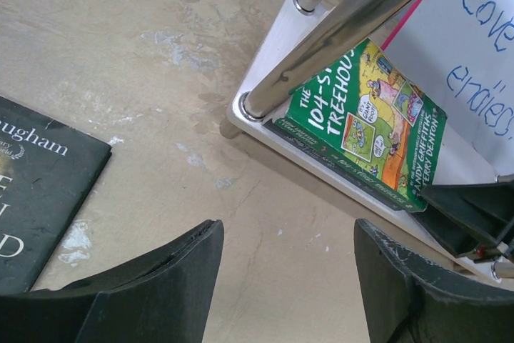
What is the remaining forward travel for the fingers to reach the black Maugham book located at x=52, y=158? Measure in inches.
around 3.4in

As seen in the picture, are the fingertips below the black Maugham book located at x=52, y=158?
yes

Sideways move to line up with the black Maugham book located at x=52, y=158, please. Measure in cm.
left 18.9cm

